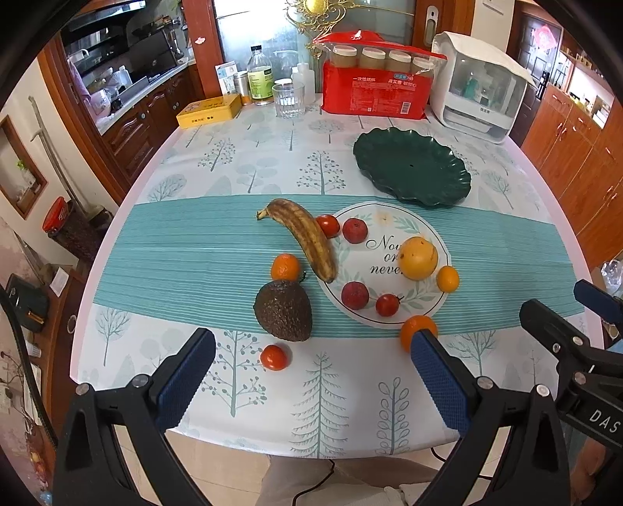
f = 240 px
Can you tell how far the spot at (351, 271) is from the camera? It's 0.313 meters away.
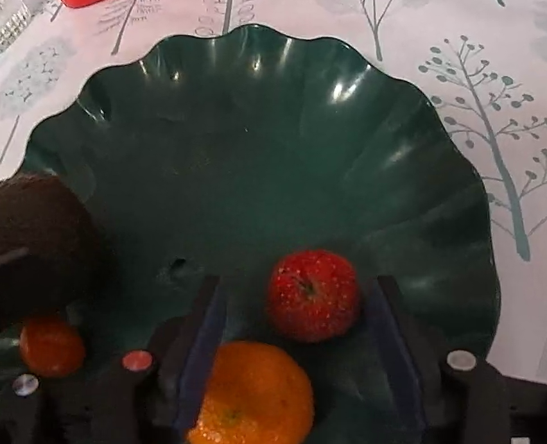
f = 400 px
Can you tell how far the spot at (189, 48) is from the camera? It's 0.191 meters away.
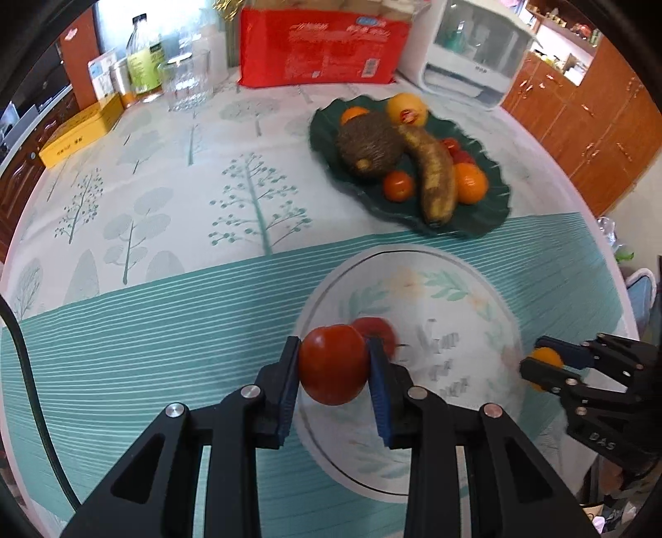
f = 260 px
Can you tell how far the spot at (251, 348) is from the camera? It's 0.157 meters away.
